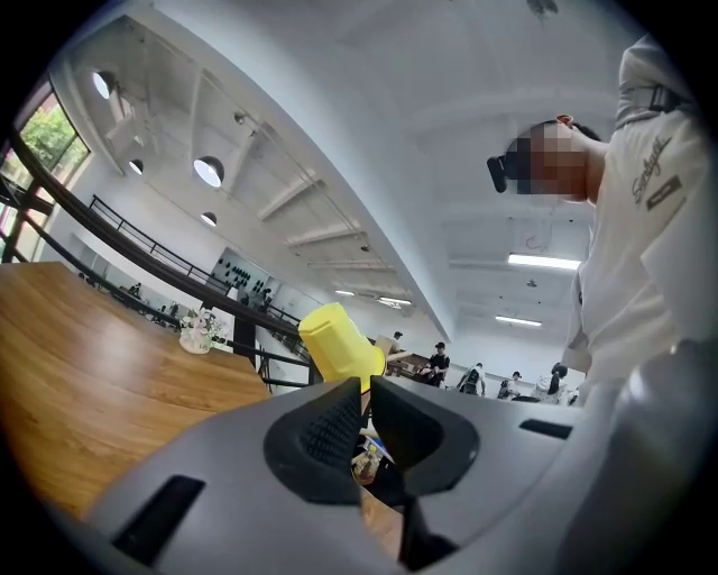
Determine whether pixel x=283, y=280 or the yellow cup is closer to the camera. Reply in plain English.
In the comparison between pixel x=283, y=280 and the yellow cup, the closer to the camera is the yellow cup.
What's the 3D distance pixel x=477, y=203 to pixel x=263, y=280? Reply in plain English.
The actual distance between pixel x=477, y=203 and pixel x=263, y=280 is close to 8.44 meters.
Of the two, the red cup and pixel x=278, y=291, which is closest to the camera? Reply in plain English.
The camera can't see the red cup from here.
